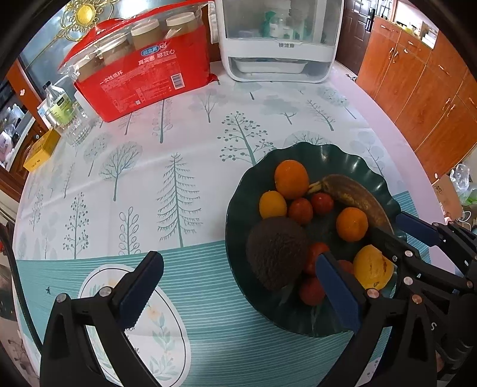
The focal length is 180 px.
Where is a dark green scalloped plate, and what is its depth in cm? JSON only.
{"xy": [282, 307], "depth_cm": 16.0}
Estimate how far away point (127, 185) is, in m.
0.25
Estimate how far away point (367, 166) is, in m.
0.21
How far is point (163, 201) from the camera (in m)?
0.24
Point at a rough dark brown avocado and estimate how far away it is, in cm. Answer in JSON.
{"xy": [277, 243], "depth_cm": 15.2}
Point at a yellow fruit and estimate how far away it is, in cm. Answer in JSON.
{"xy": [272, 204], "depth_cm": 19.6}
